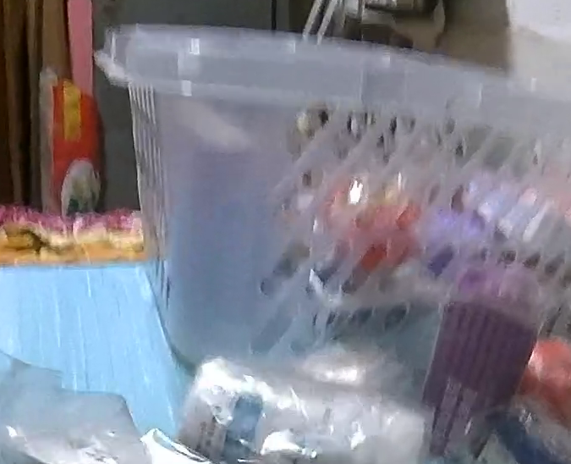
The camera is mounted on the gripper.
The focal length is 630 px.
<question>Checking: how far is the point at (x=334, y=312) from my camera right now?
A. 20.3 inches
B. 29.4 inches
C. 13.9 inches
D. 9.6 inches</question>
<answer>D.</answer>
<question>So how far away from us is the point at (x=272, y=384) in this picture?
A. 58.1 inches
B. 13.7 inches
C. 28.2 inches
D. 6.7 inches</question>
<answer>D.</answer>
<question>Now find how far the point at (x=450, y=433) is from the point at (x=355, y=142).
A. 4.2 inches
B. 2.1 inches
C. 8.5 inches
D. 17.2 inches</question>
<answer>A.</answer>
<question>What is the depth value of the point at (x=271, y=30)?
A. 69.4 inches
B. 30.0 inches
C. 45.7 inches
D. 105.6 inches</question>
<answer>D.</answer>
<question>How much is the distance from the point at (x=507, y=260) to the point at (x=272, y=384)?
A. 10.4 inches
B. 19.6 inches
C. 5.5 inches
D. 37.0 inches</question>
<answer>C.</answer>
